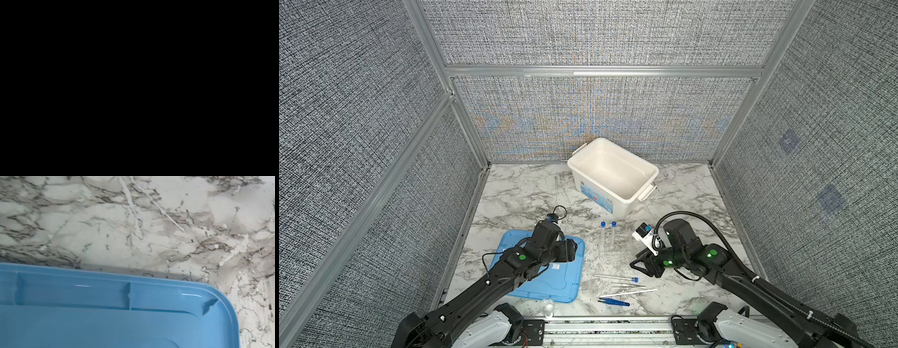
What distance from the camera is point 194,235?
22.6 cm

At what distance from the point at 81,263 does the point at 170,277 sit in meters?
0.070

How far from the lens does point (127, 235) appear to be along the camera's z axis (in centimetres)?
22.2

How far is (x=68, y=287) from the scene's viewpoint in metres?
0.197

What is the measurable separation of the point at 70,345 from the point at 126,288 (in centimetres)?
5.5

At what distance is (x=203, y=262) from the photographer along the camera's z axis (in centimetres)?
21.8

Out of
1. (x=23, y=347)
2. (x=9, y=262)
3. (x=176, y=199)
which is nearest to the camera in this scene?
(x=23, y=347)

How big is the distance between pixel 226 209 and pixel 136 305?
0.428 ft

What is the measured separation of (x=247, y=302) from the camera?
8.22 inches

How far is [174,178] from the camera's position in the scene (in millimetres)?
241

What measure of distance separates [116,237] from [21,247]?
67 millimetres

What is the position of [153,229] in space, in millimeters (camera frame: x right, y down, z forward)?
(16, -26, 225)

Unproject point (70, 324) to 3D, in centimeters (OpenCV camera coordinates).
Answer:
(-4.7, 4.4, 19.3)

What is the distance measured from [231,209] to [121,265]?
12.4 centimetres

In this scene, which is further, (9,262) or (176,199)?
(176,199)

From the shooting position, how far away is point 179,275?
214 mm

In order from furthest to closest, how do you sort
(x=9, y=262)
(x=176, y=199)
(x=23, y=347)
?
(x=176, y=199) → (x=9, y=262) → (x=23, y=347)

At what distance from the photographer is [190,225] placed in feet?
0.750

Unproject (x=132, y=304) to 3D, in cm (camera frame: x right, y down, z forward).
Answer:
(-0.3, 3.3, 19.9)

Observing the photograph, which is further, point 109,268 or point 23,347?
point 109,268

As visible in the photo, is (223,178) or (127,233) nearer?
(127,233)

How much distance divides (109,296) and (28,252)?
0.214 ft

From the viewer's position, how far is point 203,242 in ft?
0.735
